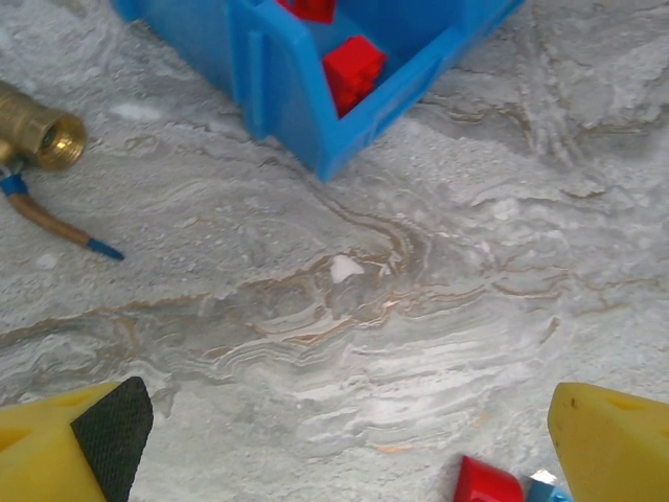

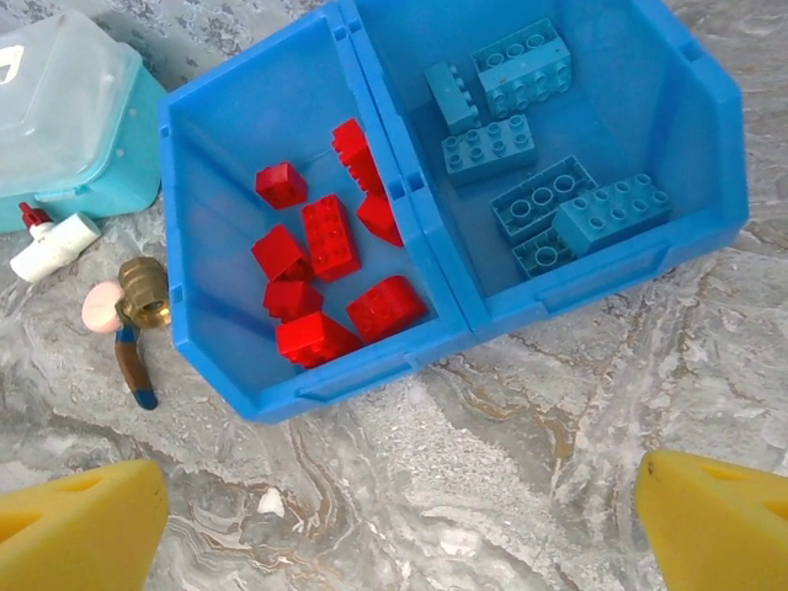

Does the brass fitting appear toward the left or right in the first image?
left

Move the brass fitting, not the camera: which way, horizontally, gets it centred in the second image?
right

